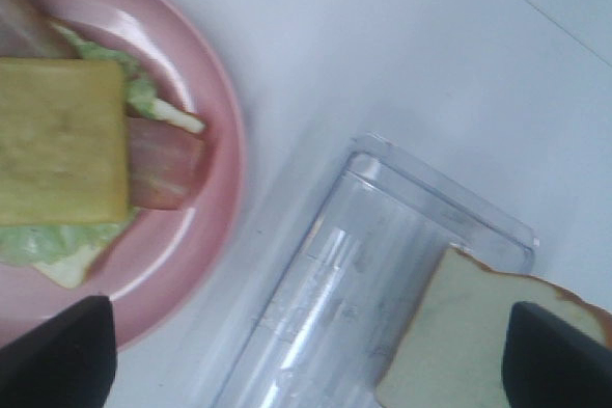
The arm sets a ruler down so it separates the cheese slice at x=53, y=112 from the bread slice at x=441, y=384. Which side of the ruler is the bread slice at x=441, y=384 on in the image, left or right?
a: left b: right

b

Suppose the bread slice at x=441, y=384 is dragged straight away from the cheese slice at x=53, y=112. Which way does it move in the camera's view, right or left?
a: left b: right

b

